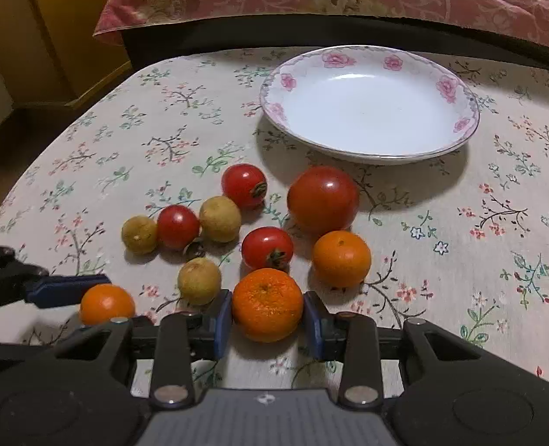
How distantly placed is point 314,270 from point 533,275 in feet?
0.474

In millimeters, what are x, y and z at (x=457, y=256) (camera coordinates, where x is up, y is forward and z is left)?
(-20, 175, -111)

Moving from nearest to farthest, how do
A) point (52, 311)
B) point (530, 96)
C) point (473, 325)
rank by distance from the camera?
point (473, 325), point (52, 311), point (530, 96)

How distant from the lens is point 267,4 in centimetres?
32.9

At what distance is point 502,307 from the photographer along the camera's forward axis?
5.86 inches

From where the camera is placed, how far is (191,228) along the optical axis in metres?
0.192

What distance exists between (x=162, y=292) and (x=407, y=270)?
0.146 metres

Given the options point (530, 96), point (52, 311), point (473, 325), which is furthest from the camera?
point (530, 96)

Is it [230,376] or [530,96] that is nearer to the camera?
[230,376]

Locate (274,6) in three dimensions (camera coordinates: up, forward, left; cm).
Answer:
(26.0, 32.8, -0.2)

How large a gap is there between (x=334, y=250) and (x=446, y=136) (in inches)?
5.59

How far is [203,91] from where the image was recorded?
1.087 feet

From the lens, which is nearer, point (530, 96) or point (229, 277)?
point (229, 277)

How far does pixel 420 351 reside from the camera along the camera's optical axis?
0.072 metres

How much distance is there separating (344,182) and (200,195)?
109 mm

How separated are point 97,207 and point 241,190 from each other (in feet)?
0.429

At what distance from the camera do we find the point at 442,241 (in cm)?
18.3

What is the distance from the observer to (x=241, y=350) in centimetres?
16.0

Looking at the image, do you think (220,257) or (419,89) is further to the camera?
(419,89)

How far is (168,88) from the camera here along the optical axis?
0.351 metres

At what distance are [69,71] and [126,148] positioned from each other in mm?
613

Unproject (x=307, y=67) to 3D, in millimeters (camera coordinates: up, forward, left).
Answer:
(152, 290, -32)

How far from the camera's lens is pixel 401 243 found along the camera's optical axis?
18.8 cm
